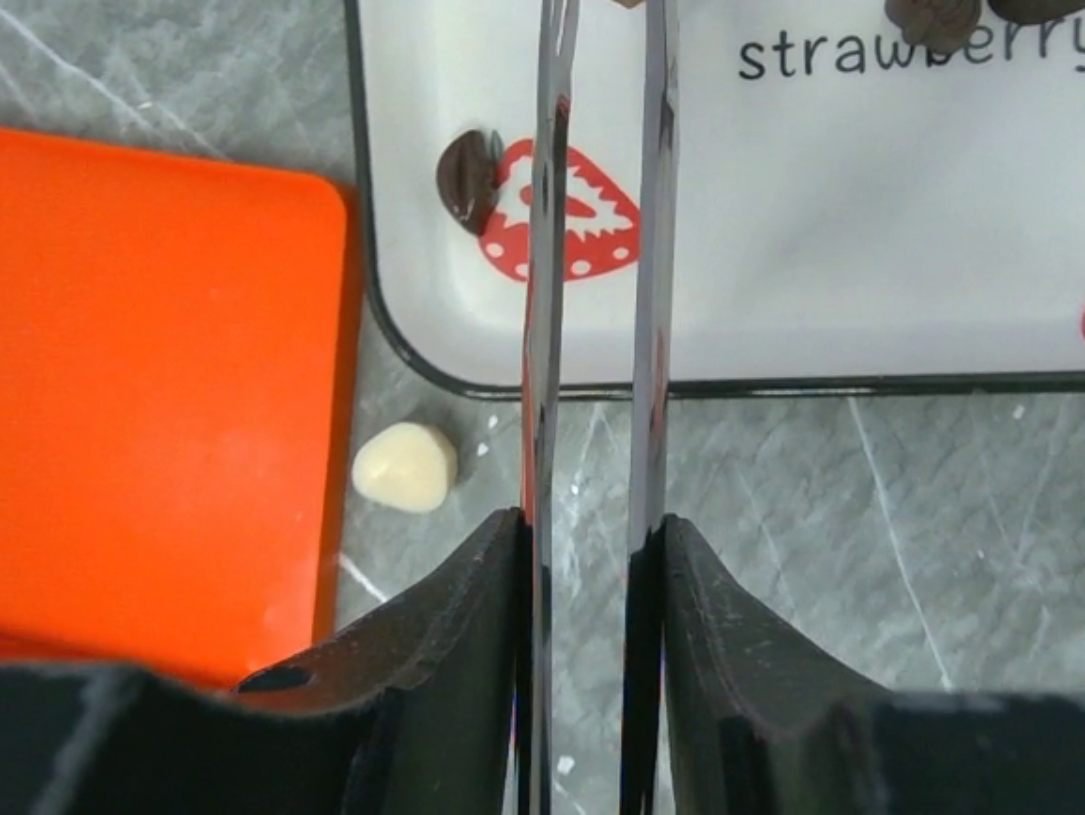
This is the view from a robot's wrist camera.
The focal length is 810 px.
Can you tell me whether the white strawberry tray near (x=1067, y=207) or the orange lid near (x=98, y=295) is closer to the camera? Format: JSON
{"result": "white strawberry tray"}

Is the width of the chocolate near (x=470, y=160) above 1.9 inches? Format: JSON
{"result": false}

